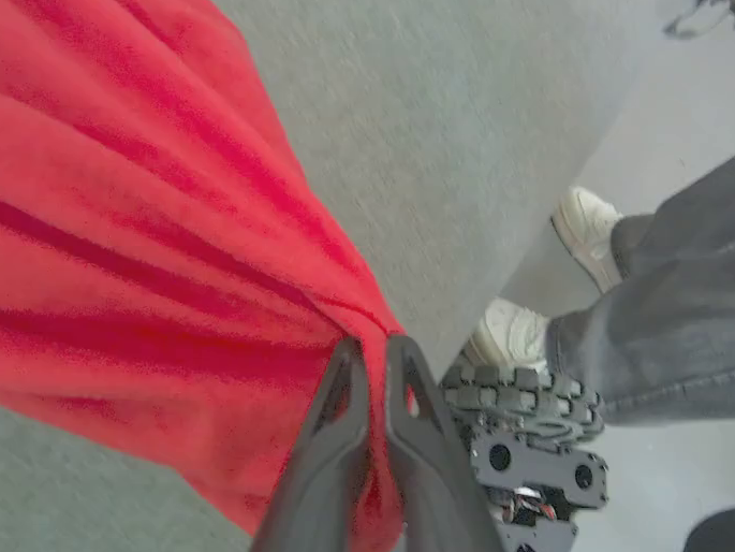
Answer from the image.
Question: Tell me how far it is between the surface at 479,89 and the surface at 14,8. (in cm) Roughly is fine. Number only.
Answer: 19

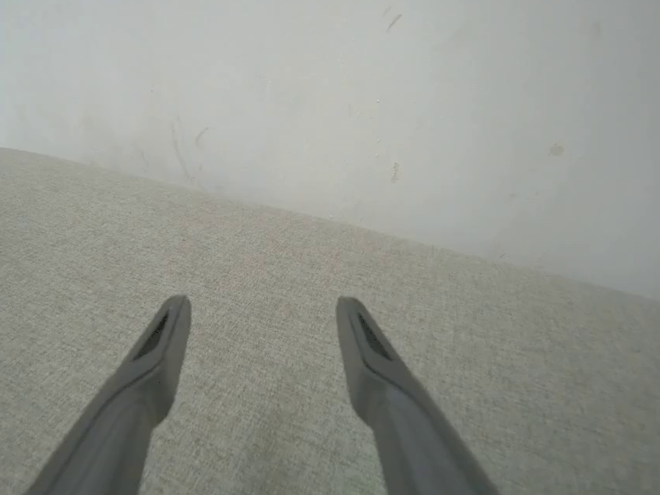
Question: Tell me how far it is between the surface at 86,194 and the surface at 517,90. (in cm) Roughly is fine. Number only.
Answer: 35

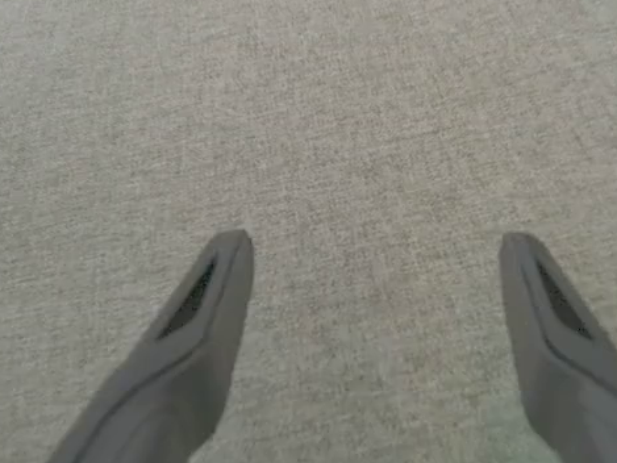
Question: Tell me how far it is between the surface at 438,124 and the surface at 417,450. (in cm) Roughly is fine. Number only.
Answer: 8

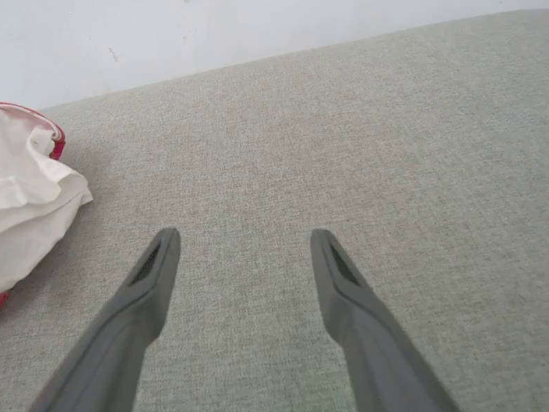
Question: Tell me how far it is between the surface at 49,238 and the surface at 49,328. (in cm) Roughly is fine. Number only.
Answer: 4

